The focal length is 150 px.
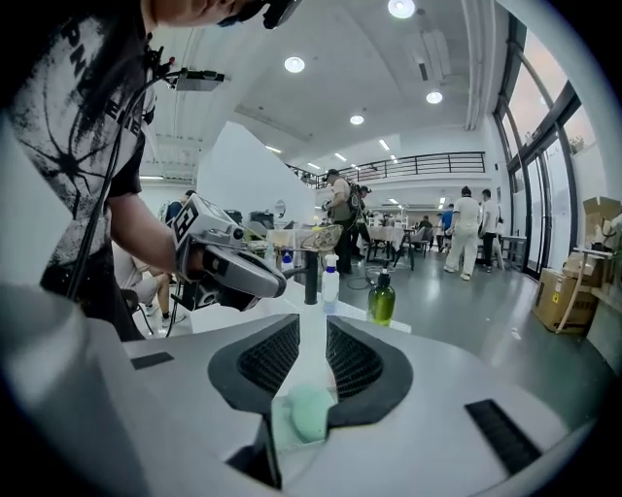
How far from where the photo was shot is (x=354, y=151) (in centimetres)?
710.6

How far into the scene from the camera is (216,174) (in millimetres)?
2658

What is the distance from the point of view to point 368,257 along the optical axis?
2.809m

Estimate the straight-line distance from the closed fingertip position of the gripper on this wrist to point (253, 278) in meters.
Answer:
0.074

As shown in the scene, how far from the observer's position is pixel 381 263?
8.833ft

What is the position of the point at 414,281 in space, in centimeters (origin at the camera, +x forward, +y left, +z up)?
(184.9, -146.8, -54.0)

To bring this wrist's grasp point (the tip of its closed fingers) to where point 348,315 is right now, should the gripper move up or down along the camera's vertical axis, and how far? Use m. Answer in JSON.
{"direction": "down", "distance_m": 0.149}

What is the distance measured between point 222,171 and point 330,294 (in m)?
3.594

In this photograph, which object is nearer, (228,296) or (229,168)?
(228,296)

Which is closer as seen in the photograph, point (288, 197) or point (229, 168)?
point (229, 168)

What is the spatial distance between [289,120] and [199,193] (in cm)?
551.4

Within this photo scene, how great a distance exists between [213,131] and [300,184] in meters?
3.738

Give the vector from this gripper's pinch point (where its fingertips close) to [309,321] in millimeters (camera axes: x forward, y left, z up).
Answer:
(267, 2, -160)

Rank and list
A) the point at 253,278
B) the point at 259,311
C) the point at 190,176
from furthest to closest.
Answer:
the point at 190,176 → the point at 259,311 → the point at 253,278

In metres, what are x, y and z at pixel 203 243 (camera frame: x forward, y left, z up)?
(0.163, 0.140, 0.001)

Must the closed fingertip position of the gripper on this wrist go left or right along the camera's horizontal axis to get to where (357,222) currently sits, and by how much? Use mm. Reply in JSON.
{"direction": "right", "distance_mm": 594}

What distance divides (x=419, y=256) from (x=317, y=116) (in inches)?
258.23

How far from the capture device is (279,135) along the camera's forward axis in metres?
6.307

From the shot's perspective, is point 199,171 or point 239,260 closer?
point 239,260

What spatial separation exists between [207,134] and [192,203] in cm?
316.5

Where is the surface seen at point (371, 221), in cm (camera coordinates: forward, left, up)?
(292.2, -122.4, 45.7)

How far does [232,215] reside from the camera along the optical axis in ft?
9.514

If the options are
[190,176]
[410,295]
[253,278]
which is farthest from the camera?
[190,176]

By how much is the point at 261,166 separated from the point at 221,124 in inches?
83.42

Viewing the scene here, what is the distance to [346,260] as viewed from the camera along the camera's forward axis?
79.70 inches

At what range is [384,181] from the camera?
5.202 metres

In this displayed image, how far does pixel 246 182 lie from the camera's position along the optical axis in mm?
3408
